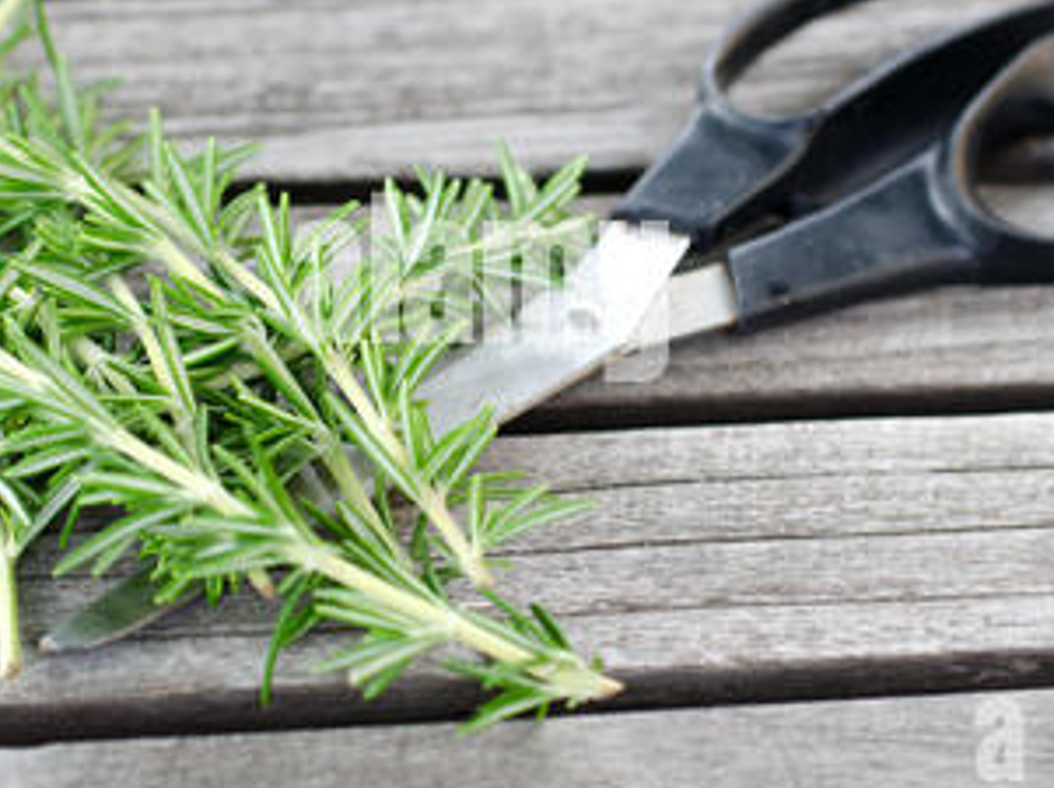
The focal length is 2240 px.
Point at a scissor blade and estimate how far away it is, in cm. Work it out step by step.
Location: (477, 383)
Edge pixels: (50, 649), (681, 250)
Apparent size = √((681 − 50)² + (649 − 250)²) = 747 px
Actual size ≈ 10.8 cm
Depth = focal length × actual size ÷ apparent size = 2240 × 10.8 ÷ 747 = 32.4 cm
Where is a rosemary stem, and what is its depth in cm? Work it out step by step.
Location: (460, 628)
Edge pixels: (295, 551), (614, 695)
Apparent size = √((614 − 295)² + (695 − 551)²) = 350 px
Actual size ≈ 4.5 cm
Depth = focal length × actual size ÷ apparent size = 2240 × 4.5 ÷ 350 = 28.8 cm
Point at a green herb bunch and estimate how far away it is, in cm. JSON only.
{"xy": [176, 337], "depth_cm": 30.4}
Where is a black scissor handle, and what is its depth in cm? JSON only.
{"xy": [877, 103], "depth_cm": 35.0}
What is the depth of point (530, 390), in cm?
32.1
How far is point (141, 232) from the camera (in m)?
0.305
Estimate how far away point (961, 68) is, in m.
0.353
